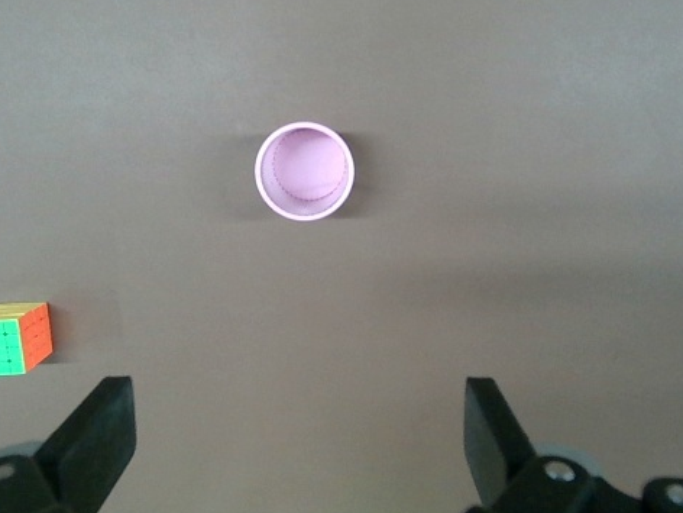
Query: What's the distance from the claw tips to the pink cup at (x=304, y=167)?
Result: 44.8 cm
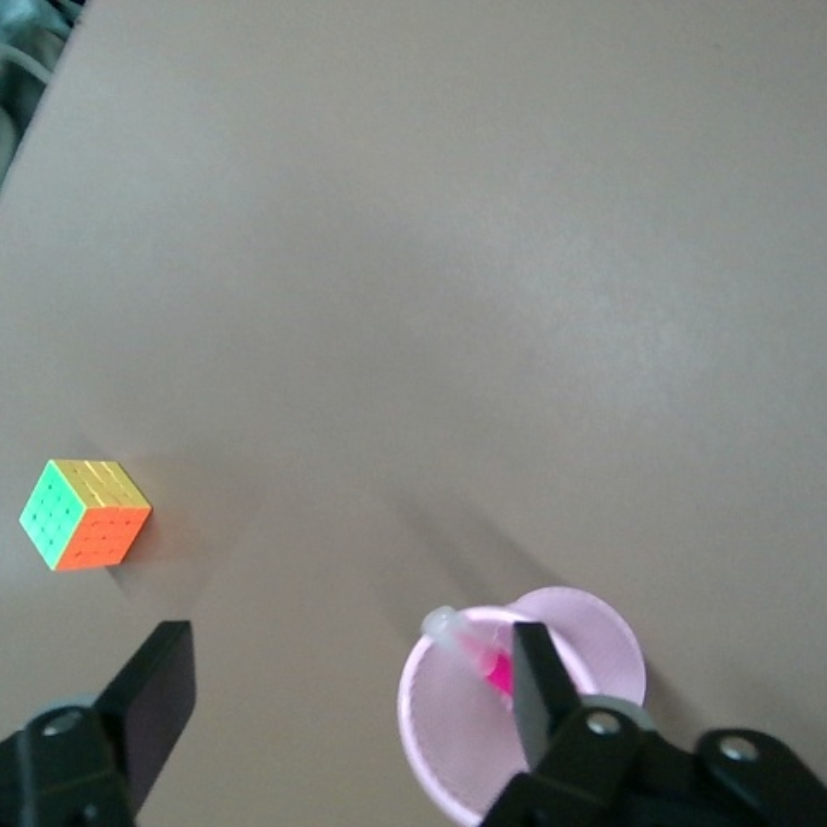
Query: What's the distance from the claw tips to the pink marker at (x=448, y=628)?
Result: 12.0 cm
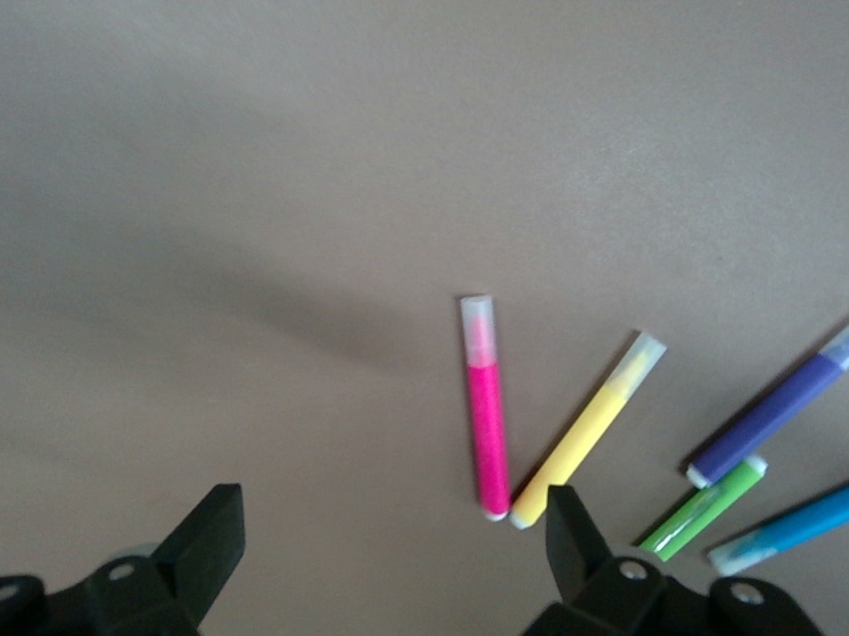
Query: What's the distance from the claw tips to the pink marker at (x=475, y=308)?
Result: 12.4 cm
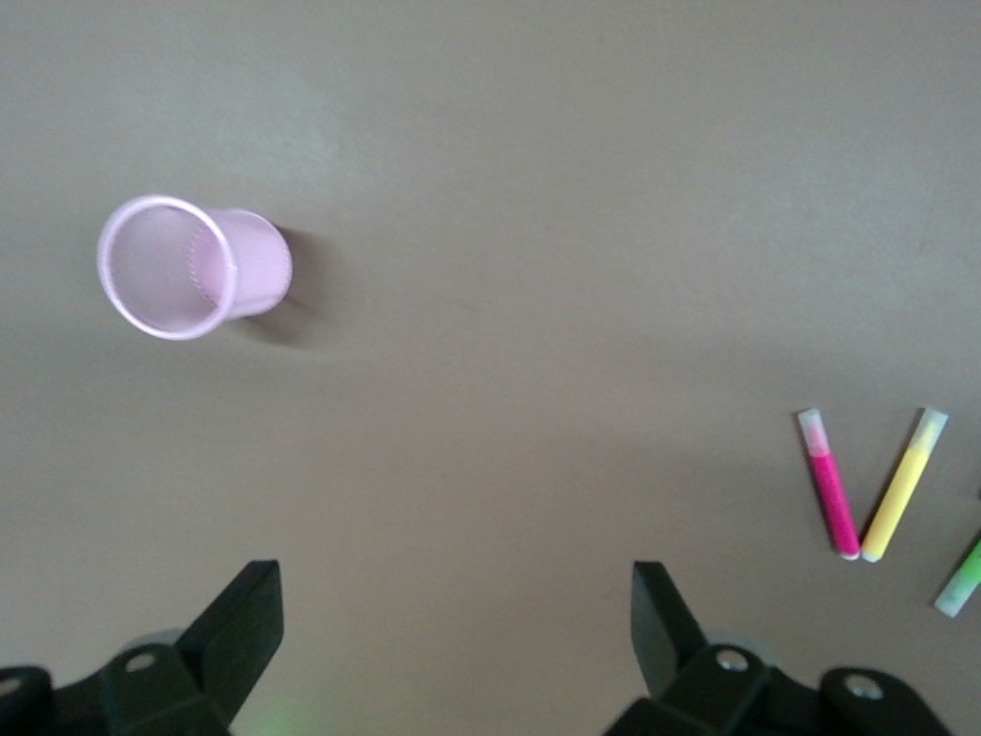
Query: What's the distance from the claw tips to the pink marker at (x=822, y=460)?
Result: 40.1 cm
